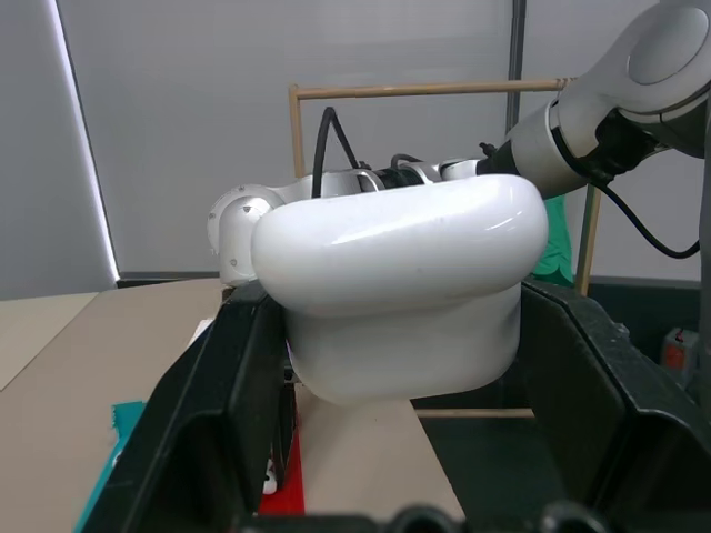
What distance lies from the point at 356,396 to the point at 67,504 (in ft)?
1.030

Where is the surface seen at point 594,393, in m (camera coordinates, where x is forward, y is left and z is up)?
(0.064, -0.035, -0.018)

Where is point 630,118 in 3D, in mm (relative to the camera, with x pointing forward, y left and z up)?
(256, -162, 90)

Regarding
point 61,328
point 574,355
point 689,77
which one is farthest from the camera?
point 61,328

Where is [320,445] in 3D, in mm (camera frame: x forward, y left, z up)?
(342, 28, -139)

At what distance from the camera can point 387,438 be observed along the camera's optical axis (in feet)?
1.137

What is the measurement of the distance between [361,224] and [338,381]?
35 mm

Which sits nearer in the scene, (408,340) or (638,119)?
(408,340)

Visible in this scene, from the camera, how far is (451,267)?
2.87 inches

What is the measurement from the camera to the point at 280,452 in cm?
30.1

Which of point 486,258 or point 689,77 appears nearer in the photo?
point 486,258

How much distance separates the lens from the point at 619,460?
62mm

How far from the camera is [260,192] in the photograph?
30.3 cm

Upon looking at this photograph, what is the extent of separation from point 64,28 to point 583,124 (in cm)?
138.3

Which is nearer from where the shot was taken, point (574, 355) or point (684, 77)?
point (574, 355)

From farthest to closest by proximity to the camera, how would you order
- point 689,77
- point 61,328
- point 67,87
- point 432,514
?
1. point 67,87
2. point 61,328
3. point 689,77
4. point 432,514

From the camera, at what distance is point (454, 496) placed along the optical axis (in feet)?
0.951

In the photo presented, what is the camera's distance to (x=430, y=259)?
0.238 ft

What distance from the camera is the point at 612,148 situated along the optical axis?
0.278 meters

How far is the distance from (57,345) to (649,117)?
0.631 metres

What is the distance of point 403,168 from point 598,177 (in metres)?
0.136

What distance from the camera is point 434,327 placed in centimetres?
8.6

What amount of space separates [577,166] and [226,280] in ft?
0.827
